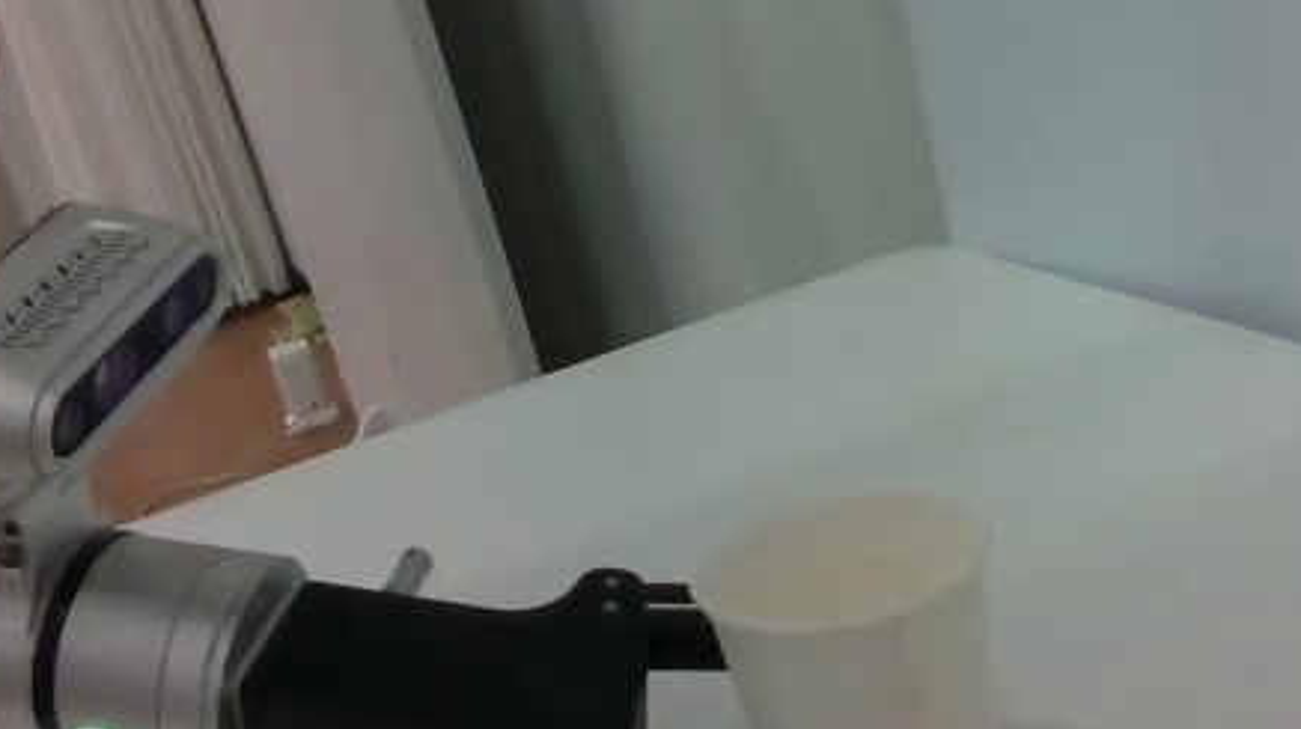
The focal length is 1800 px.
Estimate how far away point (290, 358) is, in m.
3.05
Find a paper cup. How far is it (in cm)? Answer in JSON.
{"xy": [861, 715], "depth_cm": 40.7}
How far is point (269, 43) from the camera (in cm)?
218.3
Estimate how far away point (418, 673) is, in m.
0.43
